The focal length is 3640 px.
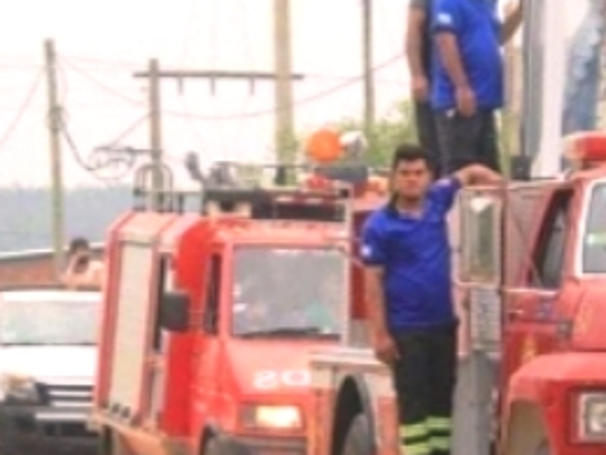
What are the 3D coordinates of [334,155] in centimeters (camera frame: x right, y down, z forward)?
(19, -43, 2167)

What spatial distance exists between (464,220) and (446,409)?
894 millimetres

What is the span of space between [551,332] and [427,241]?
1589 mm

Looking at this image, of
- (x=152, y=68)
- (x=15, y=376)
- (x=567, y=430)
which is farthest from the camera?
(x=152, y=68)

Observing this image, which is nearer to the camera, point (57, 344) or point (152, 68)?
point (57, 344)

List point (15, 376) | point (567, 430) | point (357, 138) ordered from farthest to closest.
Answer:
point (15, 376) > point (357, 138) > point (567, 430)

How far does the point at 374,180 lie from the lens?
2113cm

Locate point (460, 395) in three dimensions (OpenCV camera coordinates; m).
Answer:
(0.73, 0.78, 16.96)

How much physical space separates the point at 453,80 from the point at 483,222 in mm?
1436

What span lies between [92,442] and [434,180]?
13714mm

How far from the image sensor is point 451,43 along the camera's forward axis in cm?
1791

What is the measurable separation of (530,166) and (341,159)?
16.6 feet

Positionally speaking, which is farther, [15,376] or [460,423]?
[15,376]

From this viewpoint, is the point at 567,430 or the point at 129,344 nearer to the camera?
the point at 567,430

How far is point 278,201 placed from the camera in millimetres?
25031

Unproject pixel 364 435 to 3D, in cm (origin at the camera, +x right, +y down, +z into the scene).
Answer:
(31, 106, 1853)

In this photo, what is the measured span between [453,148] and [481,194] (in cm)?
134

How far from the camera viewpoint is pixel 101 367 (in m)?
28.1

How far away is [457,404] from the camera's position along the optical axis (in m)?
17.0

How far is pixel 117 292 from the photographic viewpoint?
27773 millimetres

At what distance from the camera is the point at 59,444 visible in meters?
31.1

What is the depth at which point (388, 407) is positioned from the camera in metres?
17.9

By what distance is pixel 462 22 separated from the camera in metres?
18.0
